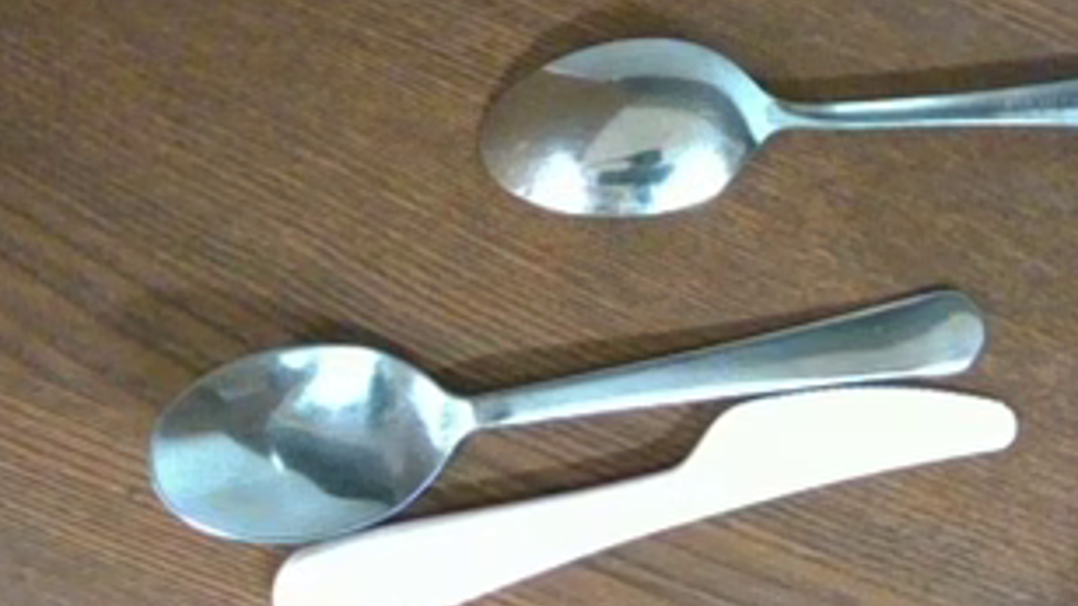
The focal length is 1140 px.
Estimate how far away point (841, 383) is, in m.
0.266
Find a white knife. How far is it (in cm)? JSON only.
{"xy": [628, 516], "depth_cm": 25.6}
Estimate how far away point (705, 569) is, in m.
0.259
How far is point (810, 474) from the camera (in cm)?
26.2
